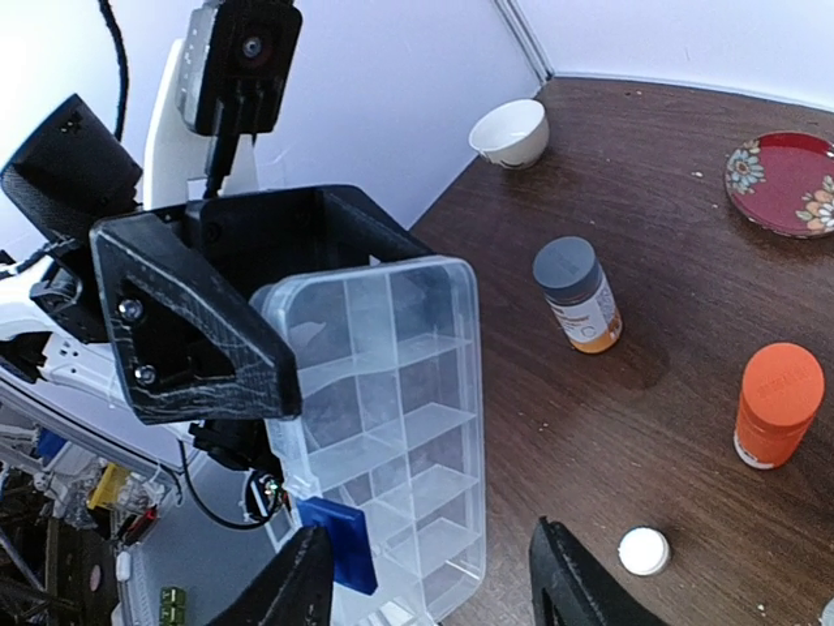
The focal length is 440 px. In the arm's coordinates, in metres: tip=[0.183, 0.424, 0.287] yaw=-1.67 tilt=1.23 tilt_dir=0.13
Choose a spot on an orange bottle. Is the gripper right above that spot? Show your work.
Orange bottle: at (783, 384)
Spot straight below the gripper: (630, 589)
Offset right in the image ≈ 0.132 m
Offset up in the image ≈ 0.073 m
Image right, in the arm's axes = (cos(yaw), sin(yaw)) = (cos(-1.67), sin(-1.67)) = (-0.099, -0.995)
Image up, in the arm's axes = (-sin(yaw), cos(yaw)) = (0.995, -0.099)
Move = offset right × image right + offset up × image up = 0.132 × (-0.099, -0.995) + 0.073 × (0.995, -0.099) = (0.060, -0.139) m
New position = tip + move = (0.183, 0.424) + (0.060, -0.139) = (0.243, 0.285) m
Distance to move = √(0.060² + (-0.139)²) = 0.151 m
Lined up (within 0.02 m)? 0.151 ≥ 0.02, so no
